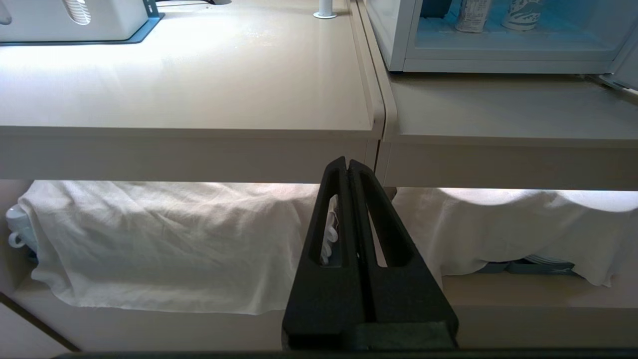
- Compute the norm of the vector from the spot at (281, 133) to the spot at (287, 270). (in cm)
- 41.8 cm
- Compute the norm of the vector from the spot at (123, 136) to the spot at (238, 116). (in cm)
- 15.3 cm
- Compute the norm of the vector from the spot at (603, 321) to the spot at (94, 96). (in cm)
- 120.6 cm
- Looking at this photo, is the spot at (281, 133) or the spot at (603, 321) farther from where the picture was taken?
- the spot at (603, 321)
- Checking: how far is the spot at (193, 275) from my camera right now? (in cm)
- 78.4 cm
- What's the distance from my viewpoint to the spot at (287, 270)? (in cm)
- 75.0 cm
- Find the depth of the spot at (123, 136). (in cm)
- 43.2 cm
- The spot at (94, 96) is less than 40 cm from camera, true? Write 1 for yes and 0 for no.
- 0
